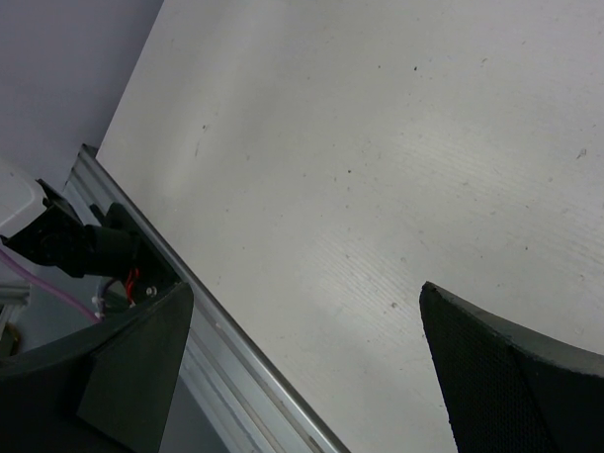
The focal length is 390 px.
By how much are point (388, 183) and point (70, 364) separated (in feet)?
0.919

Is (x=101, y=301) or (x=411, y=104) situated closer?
(x=411, y=104)

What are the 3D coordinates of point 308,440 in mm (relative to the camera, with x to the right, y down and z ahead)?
(6, 179, 320)

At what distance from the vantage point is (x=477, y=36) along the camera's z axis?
0.977 feet

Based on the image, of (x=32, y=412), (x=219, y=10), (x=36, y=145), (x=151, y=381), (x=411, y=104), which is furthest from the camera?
(x=36, y=145)

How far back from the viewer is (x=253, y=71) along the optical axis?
45.7 cm

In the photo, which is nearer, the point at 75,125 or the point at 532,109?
the point at 532,109

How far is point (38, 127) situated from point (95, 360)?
0.712 m

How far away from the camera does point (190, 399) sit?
414 millimetres

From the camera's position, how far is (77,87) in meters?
0.651

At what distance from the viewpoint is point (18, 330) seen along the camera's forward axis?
28.98 inches

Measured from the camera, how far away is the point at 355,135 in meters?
0.351

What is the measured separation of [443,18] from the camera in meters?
0.319

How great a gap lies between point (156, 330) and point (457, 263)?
22.3cm

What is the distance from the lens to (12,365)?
6.8 centimetres

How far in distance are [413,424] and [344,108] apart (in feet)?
0.890

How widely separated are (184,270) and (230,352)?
126 millimetres

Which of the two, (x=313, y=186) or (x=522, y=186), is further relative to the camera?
(x=313, y=186)

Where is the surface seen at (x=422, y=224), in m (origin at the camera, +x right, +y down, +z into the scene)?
(0.092, -0.002, 0.297)

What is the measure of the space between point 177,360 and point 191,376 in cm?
32.3

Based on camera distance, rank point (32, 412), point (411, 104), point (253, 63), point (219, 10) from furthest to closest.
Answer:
point (219, 10) → point (253, 63) → point (411, 104) → point (32, 412)

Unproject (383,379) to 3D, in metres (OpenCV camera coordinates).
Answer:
(0.062, 0.117, 0.293)

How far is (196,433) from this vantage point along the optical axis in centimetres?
40.0
